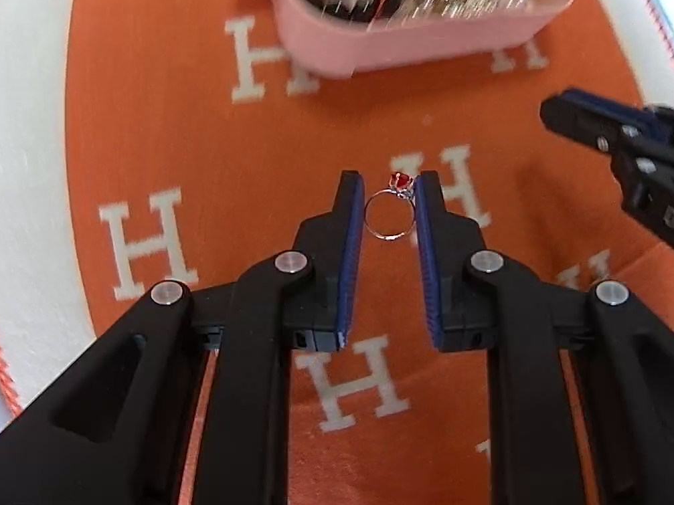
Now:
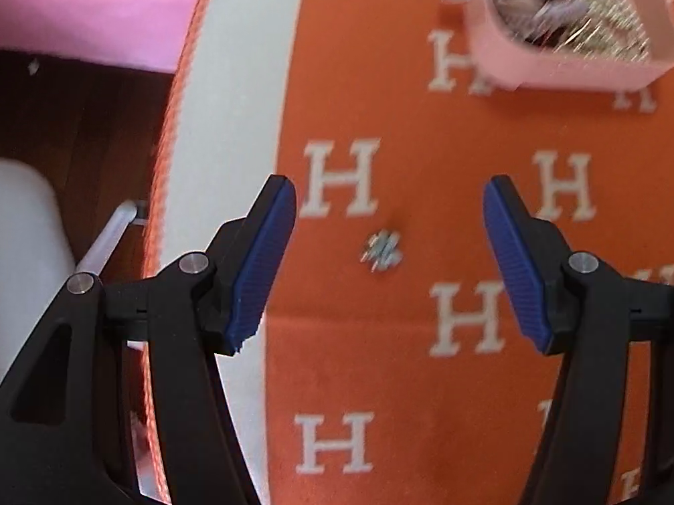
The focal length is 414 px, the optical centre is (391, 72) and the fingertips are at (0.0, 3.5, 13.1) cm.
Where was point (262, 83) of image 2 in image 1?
[40, 138]
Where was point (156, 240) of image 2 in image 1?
out of view
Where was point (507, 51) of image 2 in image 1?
[321, 29]
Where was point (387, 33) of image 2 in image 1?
[172, 36]
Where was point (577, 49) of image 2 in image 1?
[429, 5]
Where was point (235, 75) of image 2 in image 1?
[14, 135]
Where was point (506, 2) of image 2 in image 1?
out of view
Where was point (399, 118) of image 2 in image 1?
[202, 150]
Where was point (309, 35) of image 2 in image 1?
[83, 60]
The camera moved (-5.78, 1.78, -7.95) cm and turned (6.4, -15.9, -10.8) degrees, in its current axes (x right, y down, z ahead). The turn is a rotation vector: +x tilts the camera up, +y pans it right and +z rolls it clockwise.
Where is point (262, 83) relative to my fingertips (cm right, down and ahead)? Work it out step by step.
In image 1: (40, 138)
Lens distortion: too large to triangulate
Estimated depth ~ 29.7 cm
Right of the camera ~ -9.6 cm
Down from the camera ~ 0.8 cm
From the fingertips = (right, down, depth) - fingertips = (-9.6, 0.8, 29.7) - (0.0, 3.5, 13.1) = (-9.6, -2.7, 16.6) cm
Would closing now pinch that exact spot? no
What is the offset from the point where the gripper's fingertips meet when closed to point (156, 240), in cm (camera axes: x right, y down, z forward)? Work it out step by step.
In image 1: out of view, so can't triangulate
Estimated depth ~ 23.3 cm
Right of the camera ~ -16.1 cm
Down from the camera ~ 11.5 cm
From the fingertips = (right, down, depth) - fingertips = (-16.1, 11.5, 23.3) - (0.0, 3.5, 13.1) = (-16.1, 8.0, 10.2) cm
Would closing now pinch that exact spot? no
